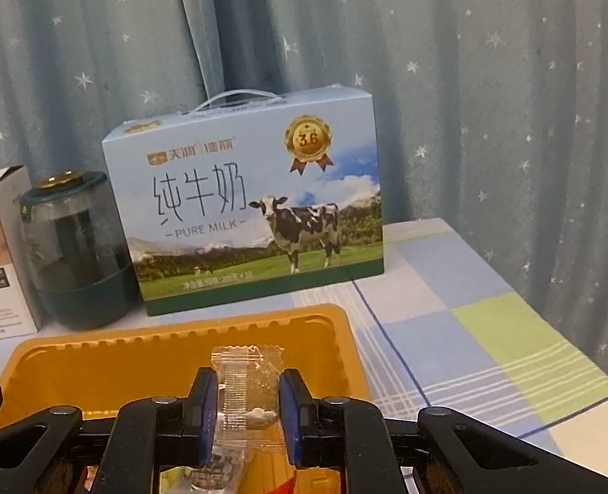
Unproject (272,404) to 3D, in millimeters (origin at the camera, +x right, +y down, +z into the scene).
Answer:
(-9, 45, 128)

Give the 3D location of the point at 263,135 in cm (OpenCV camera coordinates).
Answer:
(-3.8, -10.9, 44.4)

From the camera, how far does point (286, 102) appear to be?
447 mm

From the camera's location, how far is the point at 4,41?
0.53 metres

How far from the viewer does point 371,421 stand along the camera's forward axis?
0.281 feet

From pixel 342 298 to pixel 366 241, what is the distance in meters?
0.07

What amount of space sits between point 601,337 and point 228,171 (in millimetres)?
1012

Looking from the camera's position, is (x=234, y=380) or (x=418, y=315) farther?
(x=418, y=315)

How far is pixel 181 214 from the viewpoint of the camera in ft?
1.50

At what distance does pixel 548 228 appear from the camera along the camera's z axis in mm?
839

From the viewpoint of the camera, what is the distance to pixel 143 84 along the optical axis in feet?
1.76

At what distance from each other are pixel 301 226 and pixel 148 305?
0.19 m

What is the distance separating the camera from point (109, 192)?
1.495 feet

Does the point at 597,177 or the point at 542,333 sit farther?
the point at 597,177

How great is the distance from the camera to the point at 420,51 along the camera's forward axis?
0.62 m

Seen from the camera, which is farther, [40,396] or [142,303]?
[142,303]

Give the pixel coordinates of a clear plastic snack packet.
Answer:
(247, 386)

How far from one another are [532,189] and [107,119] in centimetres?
70.5
